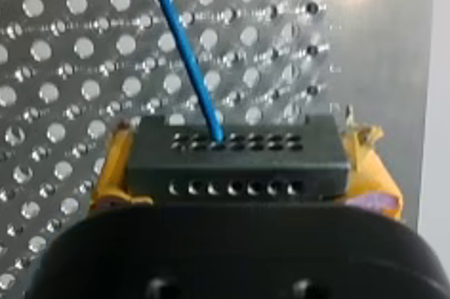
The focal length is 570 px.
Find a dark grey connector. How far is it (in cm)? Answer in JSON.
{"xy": [235, 160], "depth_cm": 11.0}
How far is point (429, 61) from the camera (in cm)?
29.6
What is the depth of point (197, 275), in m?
0.070
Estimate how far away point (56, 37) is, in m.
0.270
